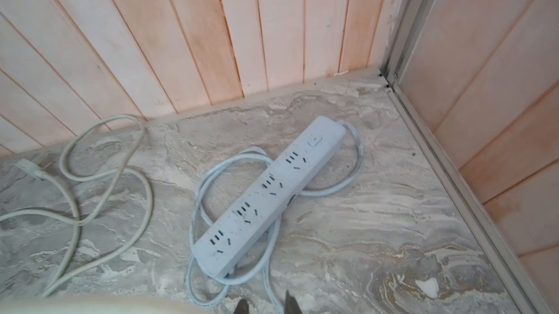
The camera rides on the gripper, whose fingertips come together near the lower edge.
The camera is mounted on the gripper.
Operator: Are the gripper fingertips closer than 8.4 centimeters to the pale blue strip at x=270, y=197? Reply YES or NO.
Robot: NO
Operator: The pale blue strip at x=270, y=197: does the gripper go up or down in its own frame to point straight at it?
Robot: down
